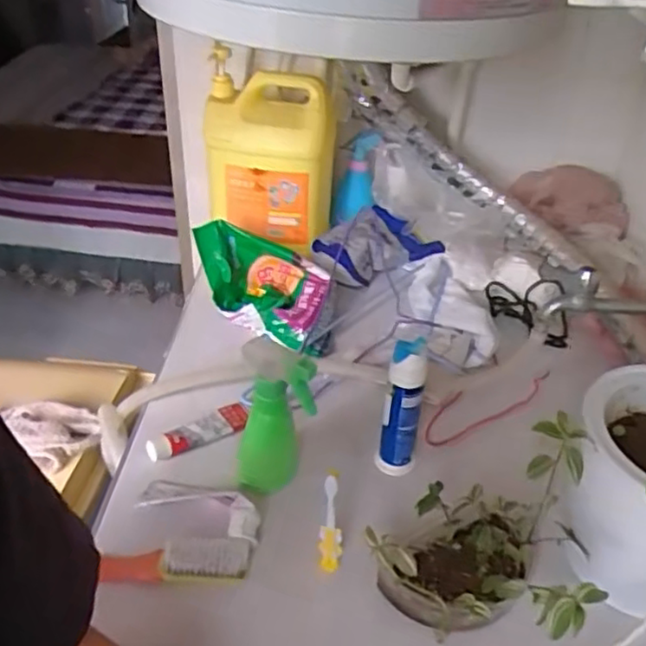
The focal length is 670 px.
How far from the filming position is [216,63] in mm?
1003

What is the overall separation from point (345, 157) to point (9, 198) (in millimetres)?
1891

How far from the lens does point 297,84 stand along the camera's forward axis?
3.264 ft

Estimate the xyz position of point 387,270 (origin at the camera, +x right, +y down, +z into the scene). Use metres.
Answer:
(0.104, -0.084, 1.075)

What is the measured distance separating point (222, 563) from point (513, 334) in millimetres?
596

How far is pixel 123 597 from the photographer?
60.9cm

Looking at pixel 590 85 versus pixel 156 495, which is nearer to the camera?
pixel 156 495

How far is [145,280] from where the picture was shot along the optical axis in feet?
8.448

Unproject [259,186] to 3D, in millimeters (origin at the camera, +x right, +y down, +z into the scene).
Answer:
(-97, -207, 1016)

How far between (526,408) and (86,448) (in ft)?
1.909

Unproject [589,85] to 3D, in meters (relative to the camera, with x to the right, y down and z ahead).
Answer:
(0.366, -0.327, 0.920)

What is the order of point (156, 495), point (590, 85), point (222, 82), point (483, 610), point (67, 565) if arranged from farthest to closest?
point (222, 82), point (590, 85), point (156, 495), point (483, 610), point (67, 565)

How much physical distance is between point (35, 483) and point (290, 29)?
1.384 feet

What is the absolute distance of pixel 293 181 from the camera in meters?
1.001

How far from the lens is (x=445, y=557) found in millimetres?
639

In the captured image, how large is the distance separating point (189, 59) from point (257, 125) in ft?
0.528

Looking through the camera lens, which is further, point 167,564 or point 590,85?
point 590,85

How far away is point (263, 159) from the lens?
3.251 ft

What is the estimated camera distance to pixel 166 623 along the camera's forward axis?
59.9 cm

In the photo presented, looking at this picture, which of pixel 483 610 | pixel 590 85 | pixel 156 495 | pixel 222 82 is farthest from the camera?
pixel 222 82

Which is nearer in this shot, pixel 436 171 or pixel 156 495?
pixel 156 495

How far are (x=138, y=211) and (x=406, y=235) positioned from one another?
5.203 ft

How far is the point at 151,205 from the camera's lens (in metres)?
2.456
